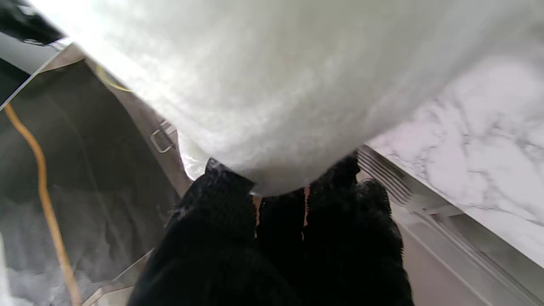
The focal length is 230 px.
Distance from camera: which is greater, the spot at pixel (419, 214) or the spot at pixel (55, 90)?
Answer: the spot at pixel (55, 90)
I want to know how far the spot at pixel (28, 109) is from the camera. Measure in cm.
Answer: 78.7 centimeters
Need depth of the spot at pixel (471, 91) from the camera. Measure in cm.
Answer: 17.8 centimeters
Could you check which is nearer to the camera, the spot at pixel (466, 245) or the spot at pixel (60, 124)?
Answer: the spot at pixel (466, 245)
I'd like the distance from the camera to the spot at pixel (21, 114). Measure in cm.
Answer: 79.2 centimeters
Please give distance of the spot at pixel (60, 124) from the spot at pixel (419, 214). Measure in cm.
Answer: 102.1 centimeters
